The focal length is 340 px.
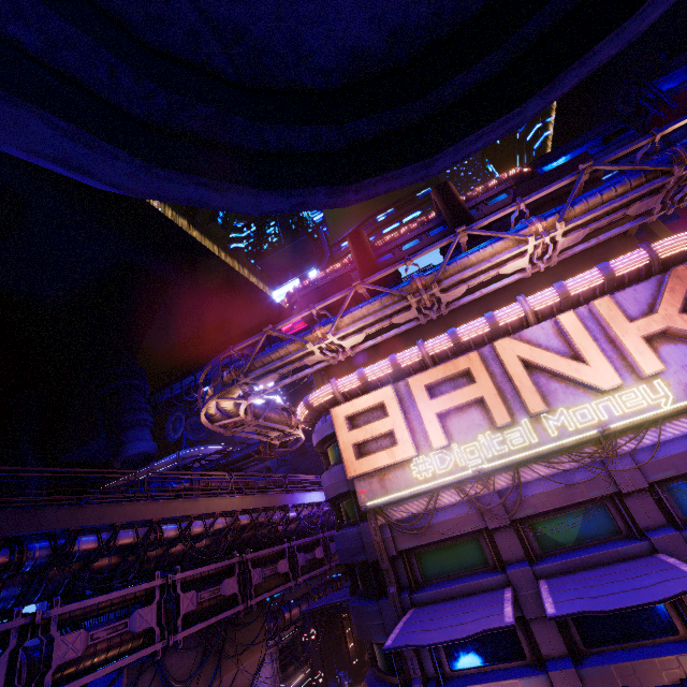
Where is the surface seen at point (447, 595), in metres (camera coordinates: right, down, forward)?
(4.19, 10.19, 13.91)

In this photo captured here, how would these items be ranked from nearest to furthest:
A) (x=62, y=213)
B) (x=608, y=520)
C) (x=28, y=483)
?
(x=608, y=520), (x=28, y=483), (x=62, y=213)

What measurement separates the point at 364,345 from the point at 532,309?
7920 mm

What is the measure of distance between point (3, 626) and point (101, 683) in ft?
28.2

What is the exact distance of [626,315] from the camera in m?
13.7

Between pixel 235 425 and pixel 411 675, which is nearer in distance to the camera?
pixel 411 675

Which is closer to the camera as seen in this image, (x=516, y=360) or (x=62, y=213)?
(x=516, y=360)

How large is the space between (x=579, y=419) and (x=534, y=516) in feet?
14.5

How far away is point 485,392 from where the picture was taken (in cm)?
1429

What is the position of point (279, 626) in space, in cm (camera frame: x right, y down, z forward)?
(-503, 2226, 2703)

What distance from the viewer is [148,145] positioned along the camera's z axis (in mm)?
946

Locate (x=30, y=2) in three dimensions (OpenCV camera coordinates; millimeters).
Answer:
(-618, -673, 678)

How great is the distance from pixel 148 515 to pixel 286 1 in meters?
16.7

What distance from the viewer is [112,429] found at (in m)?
51.4

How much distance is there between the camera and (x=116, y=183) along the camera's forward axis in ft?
3.06

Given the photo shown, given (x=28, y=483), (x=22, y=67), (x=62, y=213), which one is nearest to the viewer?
(x=22, y=67)

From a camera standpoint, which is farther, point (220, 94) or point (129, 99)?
point (220, 94)

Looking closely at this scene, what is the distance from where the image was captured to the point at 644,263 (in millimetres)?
14461

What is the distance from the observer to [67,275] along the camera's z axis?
61688mm

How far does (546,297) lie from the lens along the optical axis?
15406 millimetres

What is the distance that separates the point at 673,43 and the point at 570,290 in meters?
78.1

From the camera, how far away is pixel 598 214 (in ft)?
41.9

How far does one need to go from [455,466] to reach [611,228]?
579 inches
